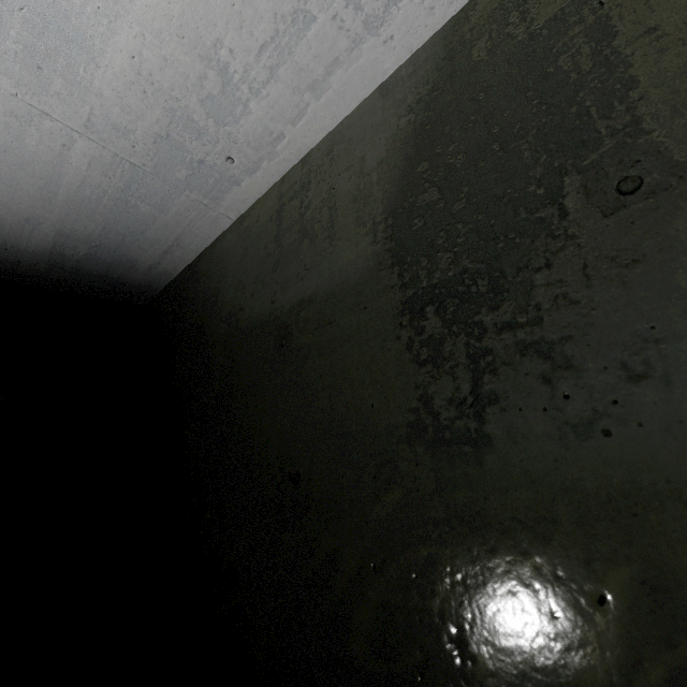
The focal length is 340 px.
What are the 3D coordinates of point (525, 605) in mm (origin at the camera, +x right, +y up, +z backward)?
(312, -450, -589)

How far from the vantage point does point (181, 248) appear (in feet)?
7.27

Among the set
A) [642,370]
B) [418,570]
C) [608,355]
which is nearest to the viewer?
[642,370]

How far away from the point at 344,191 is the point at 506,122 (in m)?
0.59

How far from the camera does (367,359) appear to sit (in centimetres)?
99

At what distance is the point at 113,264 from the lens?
7.70 ft

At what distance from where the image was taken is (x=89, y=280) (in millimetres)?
2514

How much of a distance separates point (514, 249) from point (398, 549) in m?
0.72

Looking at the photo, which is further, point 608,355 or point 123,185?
point 123,185

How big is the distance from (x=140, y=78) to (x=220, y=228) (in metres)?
0.81

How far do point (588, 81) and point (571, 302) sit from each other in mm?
521

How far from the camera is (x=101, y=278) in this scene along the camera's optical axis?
2.49 m

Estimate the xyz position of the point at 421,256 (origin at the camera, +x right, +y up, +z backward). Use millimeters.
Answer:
(216, 243, -956)

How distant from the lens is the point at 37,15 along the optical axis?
1126 millimetres

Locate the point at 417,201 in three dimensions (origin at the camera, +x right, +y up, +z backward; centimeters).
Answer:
(22, 42, -102)

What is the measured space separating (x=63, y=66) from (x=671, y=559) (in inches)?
84.3

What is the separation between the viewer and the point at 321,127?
1.50m

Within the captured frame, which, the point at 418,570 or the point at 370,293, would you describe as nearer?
the point at 418,570

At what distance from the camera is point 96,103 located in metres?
1.38

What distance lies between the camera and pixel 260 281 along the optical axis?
5.12 ft

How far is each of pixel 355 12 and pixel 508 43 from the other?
0.53m

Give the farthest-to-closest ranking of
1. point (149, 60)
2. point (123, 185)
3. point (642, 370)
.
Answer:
point (123, 185) → point (149, 60) → point (642, 370)

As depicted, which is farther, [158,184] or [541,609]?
[158,184]
